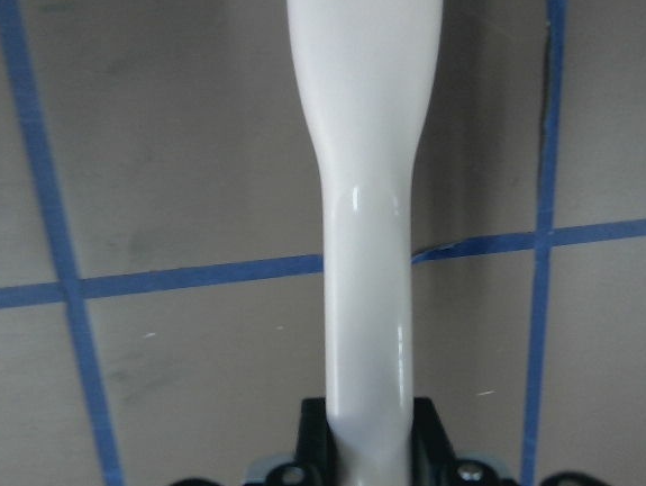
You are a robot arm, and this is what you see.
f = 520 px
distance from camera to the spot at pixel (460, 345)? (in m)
That's 0.289 metres.

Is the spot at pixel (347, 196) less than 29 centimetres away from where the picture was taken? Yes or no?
yes

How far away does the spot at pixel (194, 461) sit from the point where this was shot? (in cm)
I'd estimate 28.2 centimetres.

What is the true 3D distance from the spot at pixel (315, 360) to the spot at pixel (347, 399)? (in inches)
I get 5.8 inches.

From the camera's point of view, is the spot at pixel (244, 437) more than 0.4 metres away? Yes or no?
no

